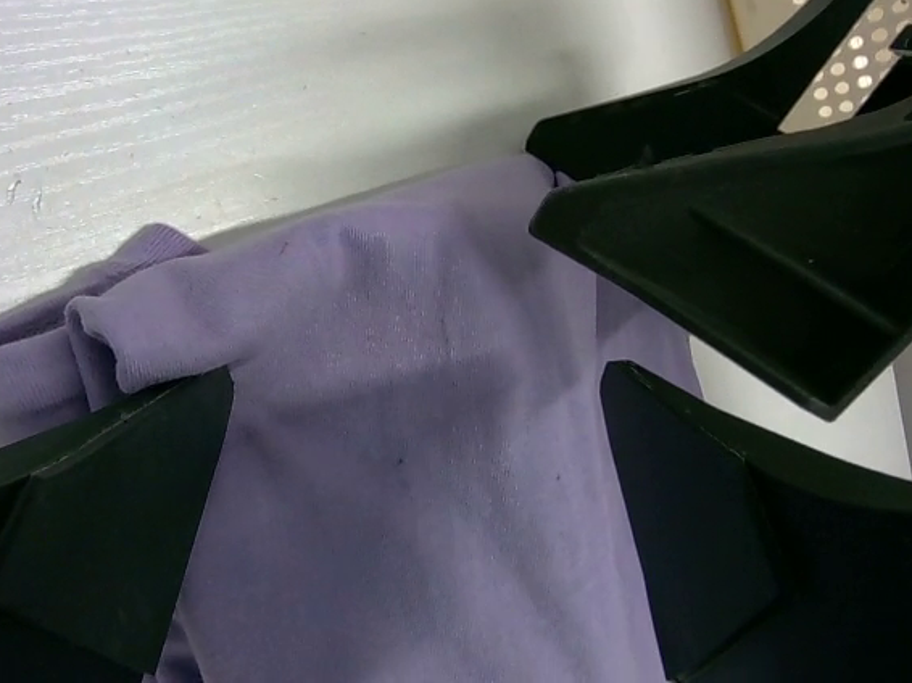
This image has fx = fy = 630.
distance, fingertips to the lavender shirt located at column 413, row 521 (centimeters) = 4.3
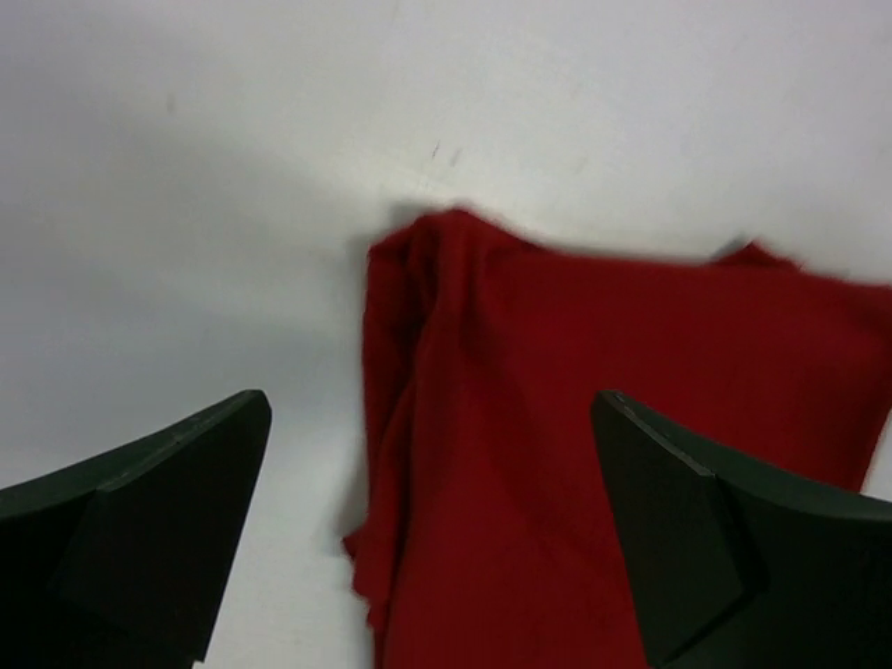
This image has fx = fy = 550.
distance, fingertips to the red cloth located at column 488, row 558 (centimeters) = 10.9
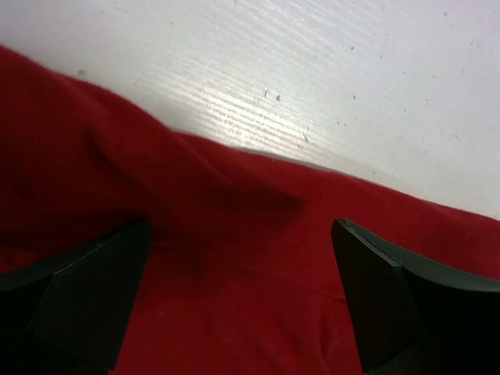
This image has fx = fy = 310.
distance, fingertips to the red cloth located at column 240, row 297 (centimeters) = 6.3
